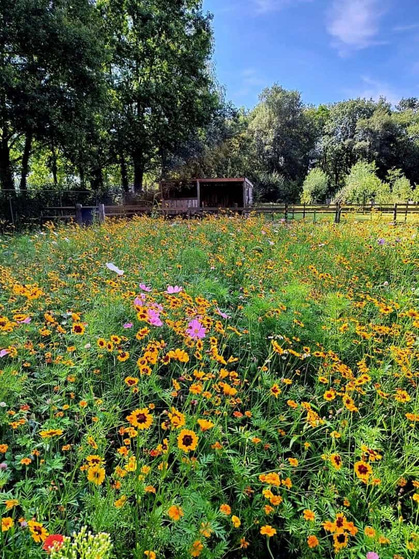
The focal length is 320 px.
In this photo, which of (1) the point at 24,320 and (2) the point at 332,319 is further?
(2) the point at 332,319

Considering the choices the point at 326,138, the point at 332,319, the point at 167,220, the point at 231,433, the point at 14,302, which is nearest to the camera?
the point at 231,433

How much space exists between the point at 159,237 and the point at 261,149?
3193 cm

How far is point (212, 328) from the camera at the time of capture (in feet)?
6.89

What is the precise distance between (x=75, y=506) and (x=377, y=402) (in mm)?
1366

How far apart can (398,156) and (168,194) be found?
29321 millimetres

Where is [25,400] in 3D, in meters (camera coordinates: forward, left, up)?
(1.50, 0.87, -0.57)

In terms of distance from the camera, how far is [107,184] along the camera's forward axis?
21.5m

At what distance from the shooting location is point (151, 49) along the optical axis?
1577 cm

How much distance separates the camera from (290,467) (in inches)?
50.7

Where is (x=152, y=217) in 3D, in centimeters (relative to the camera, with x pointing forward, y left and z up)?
(813, 145, 159)

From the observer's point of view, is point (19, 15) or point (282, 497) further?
point (19, 15)

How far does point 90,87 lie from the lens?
11883 millimetres

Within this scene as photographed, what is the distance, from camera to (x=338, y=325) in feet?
7.02

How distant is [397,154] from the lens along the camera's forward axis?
34500mm

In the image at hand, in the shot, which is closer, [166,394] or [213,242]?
[166,394]

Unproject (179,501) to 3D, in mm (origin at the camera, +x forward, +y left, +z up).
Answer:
(1122, 105, -784)

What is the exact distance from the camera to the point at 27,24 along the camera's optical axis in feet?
32.9

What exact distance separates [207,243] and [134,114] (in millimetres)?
14822

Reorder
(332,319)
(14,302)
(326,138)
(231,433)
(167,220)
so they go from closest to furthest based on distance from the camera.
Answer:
(231,433)
(332,319)
(14,302)
(167,220)
(326,138)

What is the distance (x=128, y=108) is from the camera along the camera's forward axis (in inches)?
651

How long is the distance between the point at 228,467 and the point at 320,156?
136 feet

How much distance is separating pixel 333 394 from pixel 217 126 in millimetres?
20588
